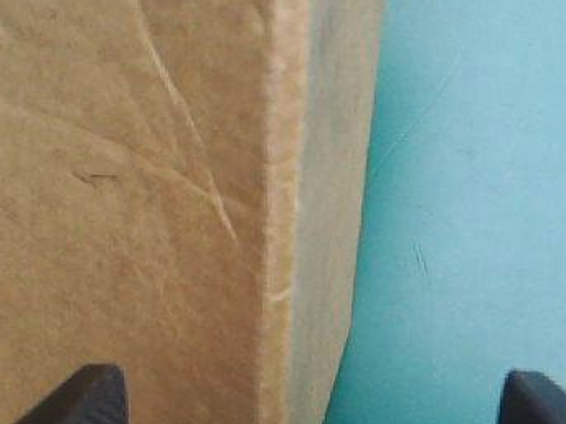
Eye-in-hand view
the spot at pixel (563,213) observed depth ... 24.6 cm
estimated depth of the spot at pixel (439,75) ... 26.3 cm
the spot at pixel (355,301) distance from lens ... 25.2 cm
